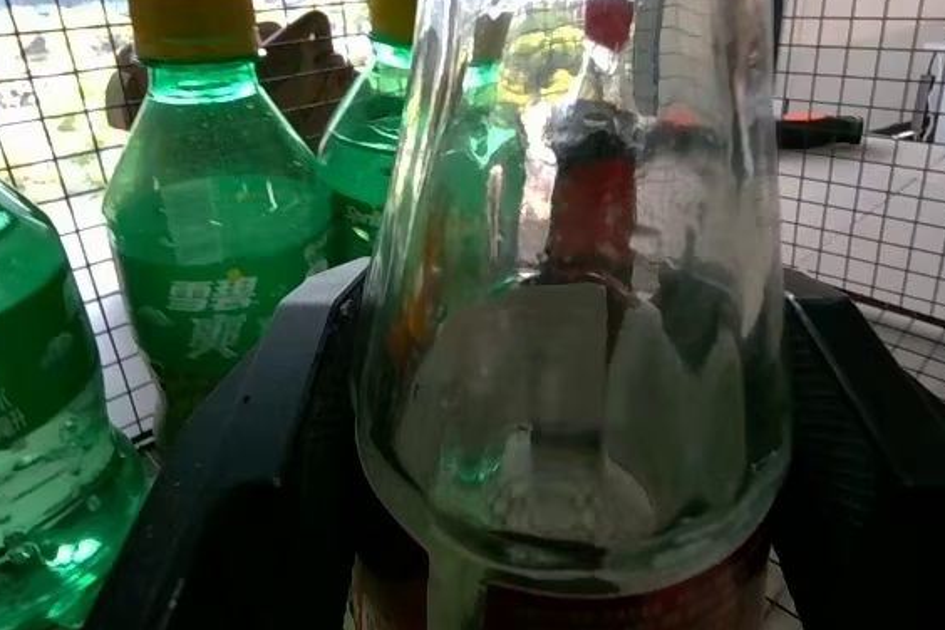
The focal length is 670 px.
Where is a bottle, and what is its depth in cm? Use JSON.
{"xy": [216, 213], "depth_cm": 16.6}
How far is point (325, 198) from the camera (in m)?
0.19
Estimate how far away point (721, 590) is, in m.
0.06
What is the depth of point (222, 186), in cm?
16.7
